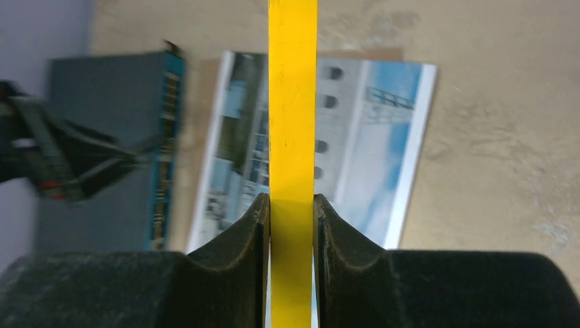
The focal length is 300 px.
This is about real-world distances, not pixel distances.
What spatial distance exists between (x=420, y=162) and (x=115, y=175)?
33.6 cm

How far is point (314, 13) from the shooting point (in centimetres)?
12.2

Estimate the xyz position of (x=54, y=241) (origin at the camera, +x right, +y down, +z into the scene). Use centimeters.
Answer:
(-44.3, 13.3, 53.9)

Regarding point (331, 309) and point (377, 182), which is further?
point (377, 182)

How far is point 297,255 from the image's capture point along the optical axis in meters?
0.137

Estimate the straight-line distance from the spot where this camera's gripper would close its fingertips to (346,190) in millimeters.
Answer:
239

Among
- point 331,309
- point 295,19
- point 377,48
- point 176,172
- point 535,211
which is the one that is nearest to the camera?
point 331,309

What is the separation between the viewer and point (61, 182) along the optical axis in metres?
0.257

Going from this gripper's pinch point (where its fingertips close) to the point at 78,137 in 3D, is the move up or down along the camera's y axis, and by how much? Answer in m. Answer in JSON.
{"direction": "up", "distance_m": 0.044}

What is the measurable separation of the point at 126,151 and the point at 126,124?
0.676 ft

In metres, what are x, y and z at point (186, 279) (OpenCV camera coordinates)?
(-0.015, 0.015, 0.041)

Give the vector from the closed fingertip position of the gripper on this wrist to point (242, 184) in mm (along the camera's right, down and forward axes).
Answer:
(-76, 7, 286)

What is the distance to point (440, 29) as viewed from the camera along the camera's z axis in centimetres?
34.8

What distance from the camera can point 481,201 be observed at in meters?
0.328

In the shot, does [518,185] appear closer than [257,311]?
No

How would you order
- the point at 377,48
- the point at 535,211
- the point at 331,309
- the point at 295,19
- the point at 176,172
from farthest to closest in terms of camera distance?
the point at 176,172
the point at 377,48
the point at 535,211
the point at 295,19
the point at 331,309

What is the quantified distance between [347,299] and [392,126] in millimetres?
332

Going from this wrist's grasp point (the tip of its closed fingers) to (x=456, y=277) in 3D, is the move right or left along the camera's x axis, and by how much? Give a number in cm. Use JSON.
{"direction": "right", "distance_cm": 1.9}

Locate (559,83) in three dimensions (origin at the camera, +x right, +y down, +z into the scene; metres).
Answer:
(0.275, -0.089, 0.305)

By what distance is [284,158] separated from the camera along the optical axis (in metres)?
0.130

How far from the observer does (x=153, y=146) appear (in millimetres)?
447

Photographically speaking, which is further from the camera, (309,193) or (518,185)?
(518,185)

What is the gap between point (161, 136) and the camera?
0.457 m

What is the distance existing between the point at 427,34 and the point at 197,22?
1.153 feet

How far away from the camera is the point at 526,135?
314mm

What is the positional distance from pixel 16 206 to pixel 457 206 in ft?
2.385

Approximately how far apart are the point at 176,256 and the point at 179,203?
48.1 centimetres
